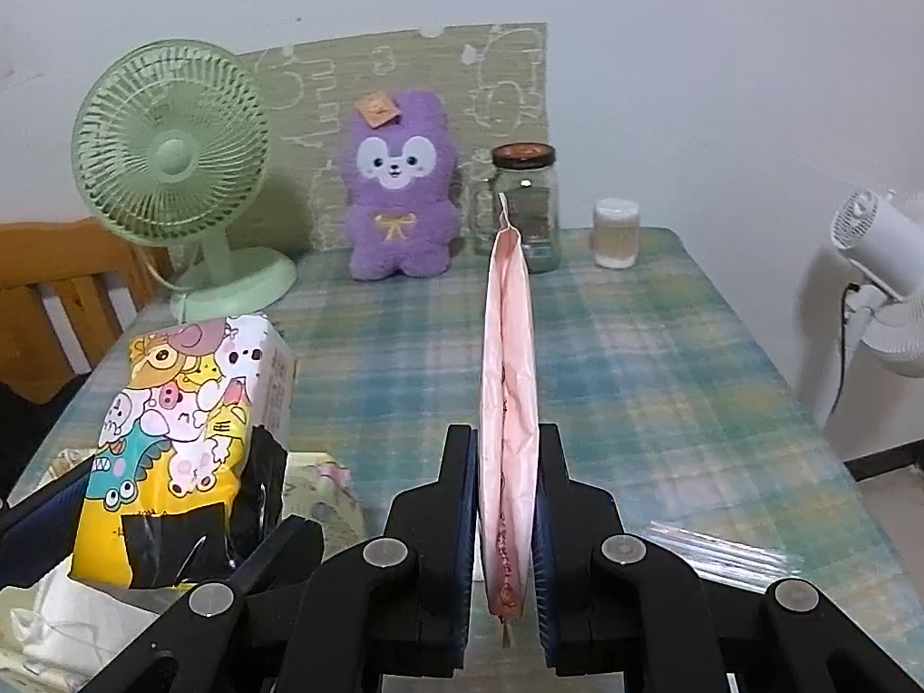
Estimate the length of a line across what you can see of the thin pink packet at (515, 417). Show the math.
Real size: about 1.1 cm
Endpoints: (479, 417), (538, 417)
Size in pixels = 538 - 479 = 59 px
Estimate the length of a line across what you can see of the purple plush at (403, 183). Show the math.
Real size: about 12.1 cm
Endpoints: (347, 187), (450, 181)
Size in pixels = sqrt((450 - 347)^2 + (187 - 181)^2) = 103 px
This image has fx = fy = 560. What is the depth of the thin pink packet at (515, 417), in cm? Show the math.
Depth = focal length * real size / size in pixels = 560 * 1.1 / 59 = 10.4 cm
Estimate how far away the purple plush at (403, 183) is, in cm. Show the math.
Depth = focal length * real size / size in pixels = 560 * 12.1 / 103 = 65.8 cm
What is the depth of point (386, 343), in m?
0.54
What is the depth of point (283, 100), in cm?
63.9
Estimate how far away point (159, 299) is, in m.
0.64
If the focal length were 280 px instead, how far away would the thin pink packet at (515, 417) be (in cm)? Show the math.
Depth = focal length * real size / size in pixels = 280 * 1.1 / 59 = 5.2 cm
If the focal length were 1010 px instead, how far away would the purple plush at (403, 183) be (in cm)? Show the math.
Depth = focal length * real size / size in pixels = 1010 * 12.1 / 103 = 118.7 cm
